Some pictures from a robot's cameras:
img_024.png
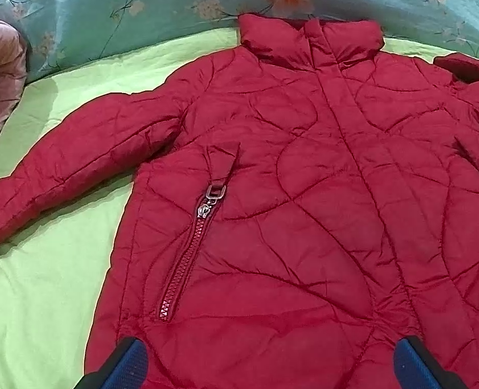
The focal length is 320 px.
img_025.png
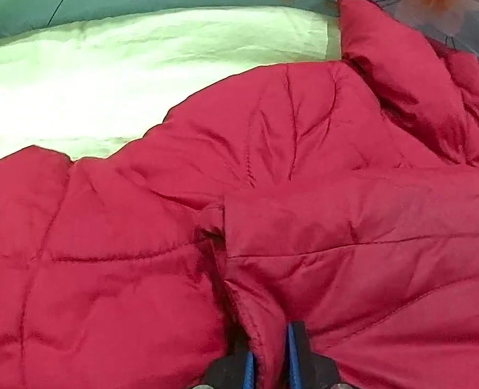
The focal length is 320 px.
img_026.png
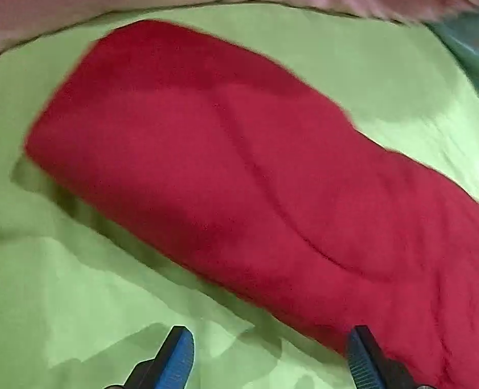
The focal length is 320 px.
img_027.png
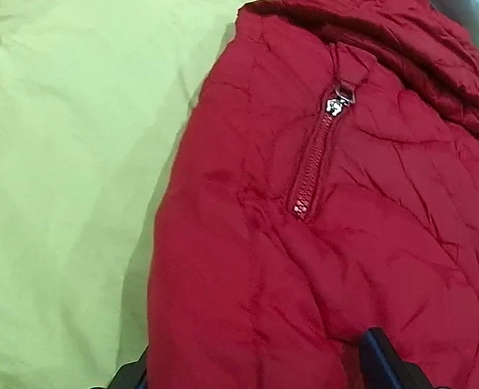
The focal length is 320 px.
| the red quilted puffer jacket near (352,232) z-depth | 13.2 centimetres |
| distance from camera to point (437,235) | 16.9 centimetres |
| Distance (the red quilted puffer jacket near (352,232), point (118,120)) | 14.1 centimetres |
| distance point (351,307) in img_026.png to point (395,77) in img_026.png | 22.8 centimetres |
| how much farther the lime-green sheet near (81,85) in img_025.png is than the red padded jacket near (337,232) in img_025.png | 10.9 centimetres |
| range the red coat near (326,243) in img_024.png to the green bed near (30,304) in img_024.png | 29.7 centimetres |
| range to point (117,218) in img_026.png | 11.2 centimetres |
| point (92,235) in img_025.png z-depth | 10.8 centimetres |
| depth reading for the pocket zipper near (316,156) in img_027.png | 16.6 centimetres |
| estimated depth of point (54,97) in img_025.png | 21.5 centimetres |
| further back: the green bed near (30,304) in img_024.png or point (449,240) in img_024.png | the green bed near (30,304) in img_024.png |
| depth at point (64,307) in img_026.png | 10.0 centimetres |
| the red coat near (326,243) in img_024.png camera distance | 24.4 centimetres |
